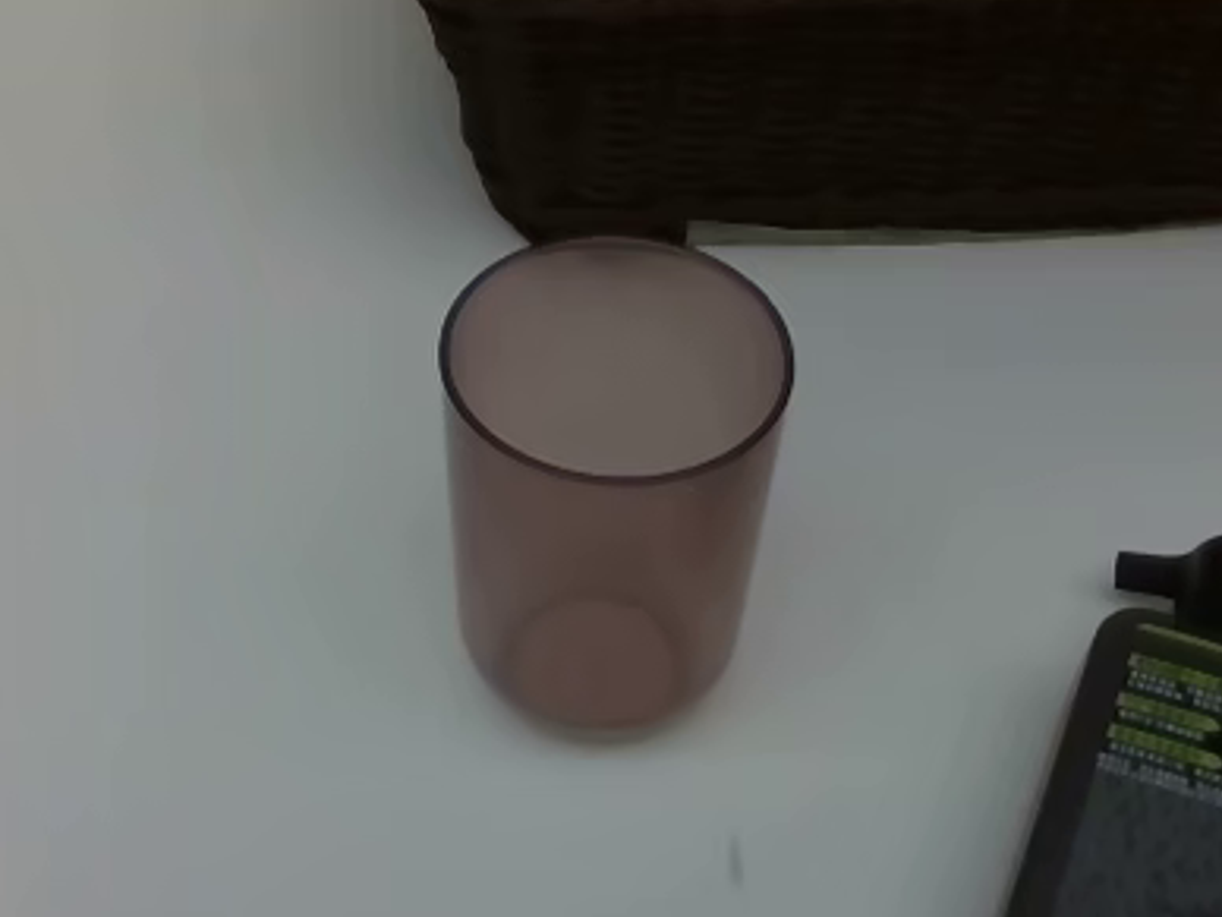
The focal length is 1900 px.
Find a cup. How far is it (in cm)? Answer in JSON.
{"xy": [615, 483], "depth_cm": 35.2}
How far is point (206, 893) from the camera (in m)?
0.411
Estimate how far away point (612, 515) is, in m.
0.360
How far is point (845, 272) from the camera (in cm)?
52.8
